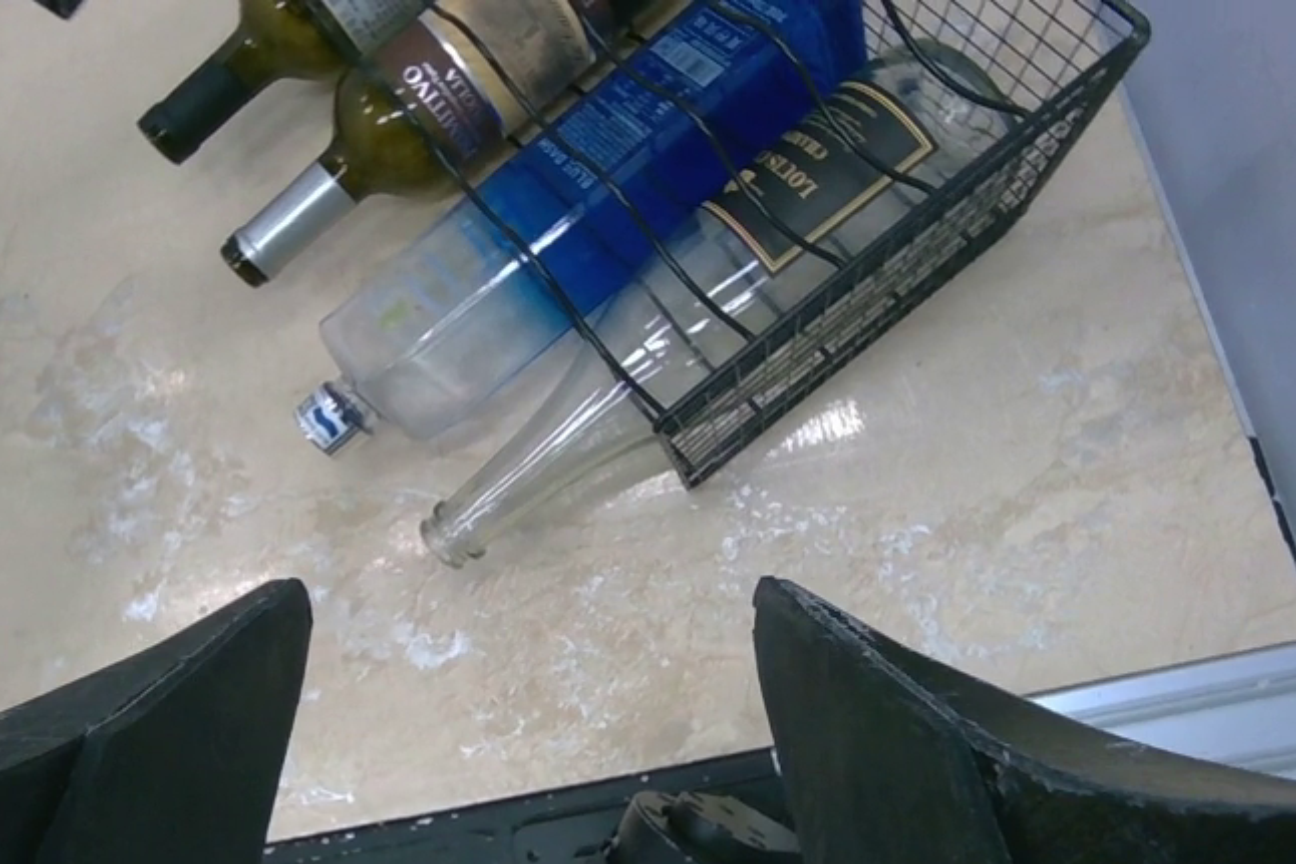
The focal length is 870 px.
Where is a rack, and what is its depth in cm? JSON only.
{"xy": [1058, 49], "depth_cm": 41.0}
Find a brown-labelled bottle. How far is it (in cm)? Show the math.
Pixel: (432, 95)
Edge pixels: (377, 51), (470, 166)
Size in the image = √((470 - 377)² + (166 - 51)²) = 148 px
Real size ≈ 6.6 cm
Depth = focal length × real size / size in the image = 870 × 6.6 / 148 = 38.8 cm
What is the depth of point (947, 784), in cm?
7.0
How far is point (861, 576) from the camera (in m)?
0.41
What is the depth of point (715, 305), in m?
0.33
